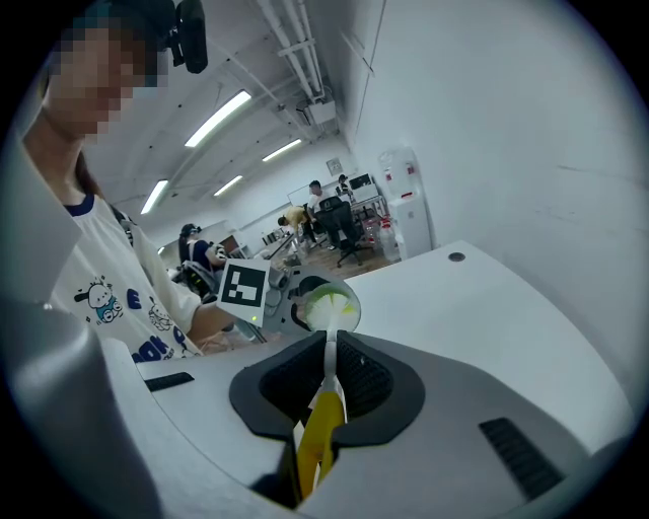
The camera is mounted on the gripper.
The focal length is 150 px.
Less than 3.2 m between the lens and the surface at (425, 227)? Answer: yes
Less than 0.8 m between the lens and the surface at (364, 127)? Answer: no
Less than 5.5 m between the lens and the surface at (286, 264)? Answer: yes
Less than 0.3 m between the lens and the surface at (385, 275)? Answer: no
Less than 1.9 m between the lens and the surface at (248, 142)? Answer: no
